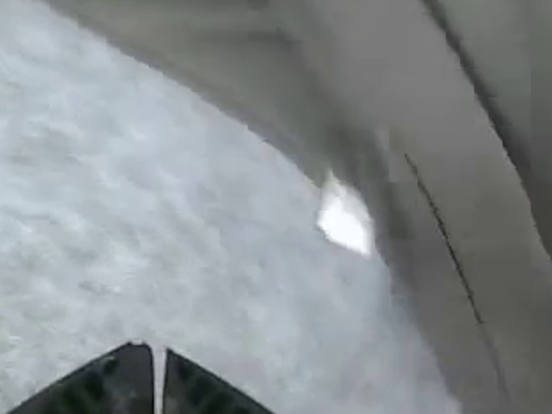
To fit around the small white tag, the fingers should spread 15 millimeters.
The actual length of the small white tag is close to 23 millimeters.
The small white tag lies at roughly 224 millimeters from the camera.
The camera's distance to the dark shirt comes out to 203 millimeters.
